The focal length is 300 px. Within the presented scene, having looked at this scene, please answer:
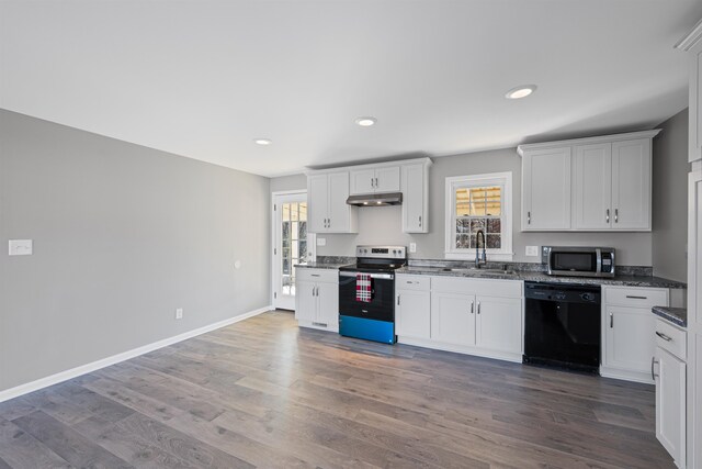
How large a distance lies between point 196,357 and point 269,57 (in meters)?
3.17

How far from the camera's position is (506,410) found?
7.71ft

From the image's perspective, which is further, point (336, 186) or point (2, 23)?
point (336, 186)

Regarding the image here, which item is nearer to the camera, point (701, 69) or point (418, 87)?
point (701, 69)

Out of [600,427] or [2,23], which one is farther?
[600,427]

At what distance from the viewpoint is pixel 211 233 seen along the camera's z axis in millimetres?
4383

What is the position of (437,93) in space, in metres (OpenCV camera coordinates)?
(0.67, -1.08, 2.31)

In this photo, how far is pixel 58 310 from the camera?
2.83 m

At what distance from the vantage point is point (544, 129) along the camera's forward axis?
3045 millimetres

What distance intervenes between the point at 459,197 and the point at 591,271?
1.66 metres

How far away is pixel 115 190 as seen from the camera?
327 centimetres

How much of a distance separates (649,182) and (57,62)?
4.89 metres

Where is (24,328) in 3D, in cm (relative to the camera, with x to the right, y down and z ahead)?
(-286, 83, 263)

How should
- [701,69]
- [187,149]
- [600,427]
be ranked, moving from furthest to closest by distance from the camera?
1. [187,149]
2. [600,427]
3. [701,69]

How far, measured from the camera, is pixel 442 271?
3.60m

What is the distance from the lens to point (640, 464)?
1791 millimetres

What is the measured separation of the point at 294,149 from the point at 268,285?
273 cm

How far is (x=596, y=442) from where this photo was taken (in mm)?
1985

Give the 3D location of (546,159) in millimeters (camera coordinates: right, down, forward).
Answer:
(2154, -820, 3295)

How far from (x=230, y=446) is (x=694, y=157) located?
3.17 metres

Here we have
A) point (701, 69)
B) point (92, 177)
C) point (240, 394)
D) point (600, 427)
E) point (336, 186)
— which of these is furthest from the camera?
point (336, 186)

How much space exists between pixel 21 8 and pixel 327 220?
343 centimetres

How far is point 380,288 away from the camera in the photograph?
12.6 feet
